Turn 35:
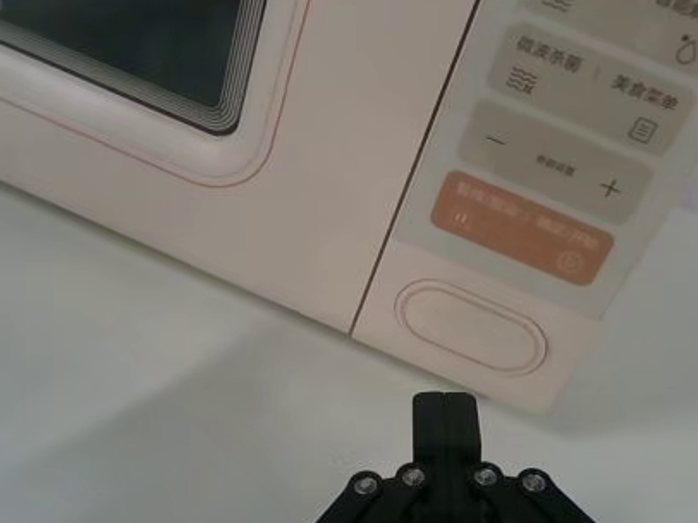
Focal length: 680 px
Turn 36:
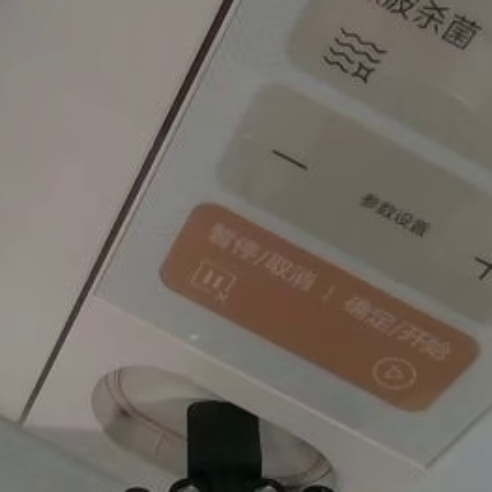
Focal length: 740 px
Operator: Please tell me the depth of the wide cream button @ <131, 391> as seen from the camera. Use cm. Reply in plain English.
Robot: About 16.4 centimetres.
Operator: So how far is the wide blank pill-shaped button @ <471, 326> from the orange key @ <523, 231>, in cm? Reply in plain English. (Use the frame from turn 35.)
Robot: Somewhere around 4.5 centimetres.
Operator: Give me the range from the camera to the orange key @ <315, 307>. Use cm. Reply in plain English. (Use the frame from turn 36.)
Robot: Approximately 13.9 centimetres.
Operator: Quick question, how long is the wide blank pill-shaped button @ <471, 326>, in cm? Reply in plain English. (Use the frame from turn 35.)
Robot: Approximately 5.8 centimetres.
